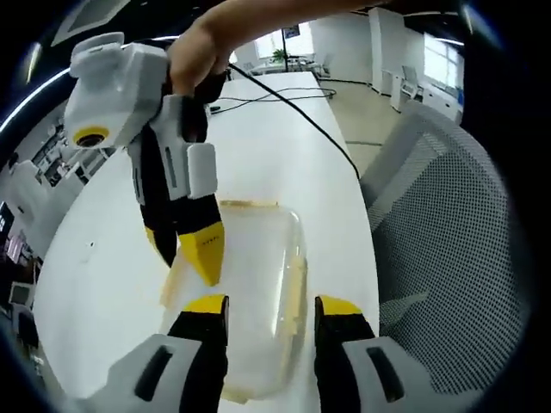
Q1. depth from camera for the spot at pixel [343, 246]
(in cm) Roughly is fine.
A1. About 21 centimetres.

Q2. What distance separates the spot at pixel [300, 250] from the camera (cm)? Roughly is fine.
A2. About 22 centimetres.

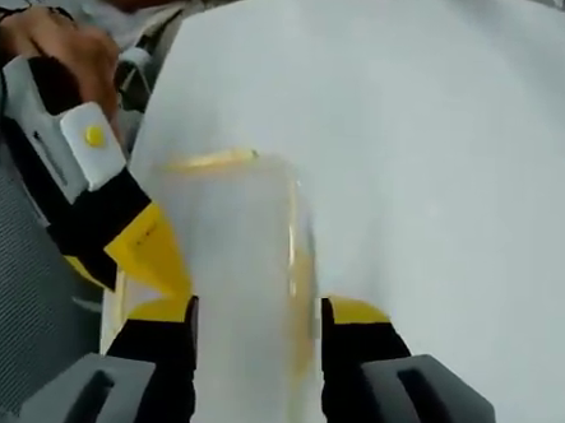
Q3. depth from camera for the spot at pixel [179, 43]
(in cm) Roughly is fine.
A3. About 35 centimetres.

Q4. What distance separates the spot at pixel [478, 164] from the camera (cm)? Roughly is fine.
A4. About 19 centimetres.

